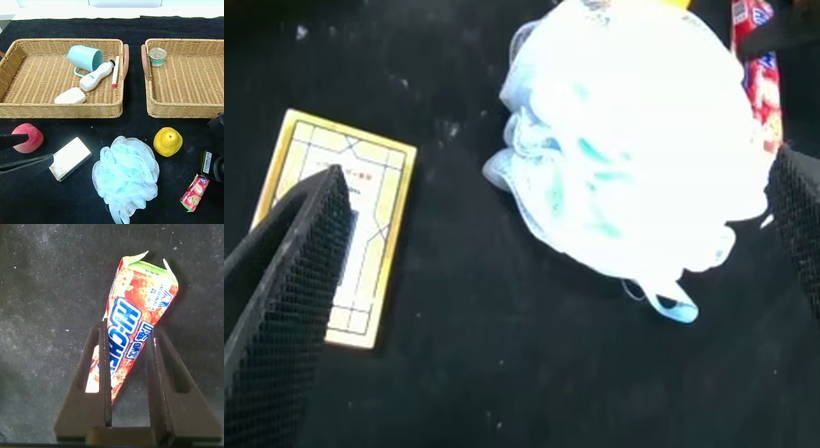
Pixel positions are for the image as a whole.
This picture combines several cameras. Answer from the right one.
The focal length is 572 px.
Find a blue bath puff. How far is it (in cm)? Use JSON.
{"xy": [638, 128], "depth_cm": 24.9}
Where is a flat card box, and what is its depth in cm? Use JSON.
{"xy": [378, 242], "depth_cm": 26.4}
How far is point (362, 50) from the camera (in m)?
0.301
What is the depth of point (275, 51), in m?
0.280
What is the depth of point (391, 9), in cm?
31.3
